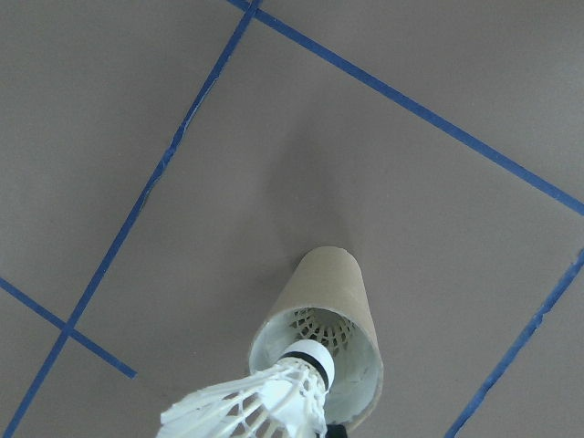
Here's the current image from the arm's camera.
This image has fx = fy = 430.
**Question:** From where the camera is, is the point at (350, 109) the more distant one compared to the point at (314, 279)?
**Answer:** Yes.

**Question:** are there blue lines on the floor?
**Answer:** yes, there are

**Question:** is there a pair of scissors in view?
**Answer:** no, none in view

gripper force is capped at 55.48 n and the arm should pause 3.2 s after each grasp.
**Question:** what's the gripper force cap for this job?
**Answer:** 55.48 n

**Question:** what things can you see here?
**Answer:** a shuttlecock, a cream-coloured tube or cup, and a tiled surface with blue lines

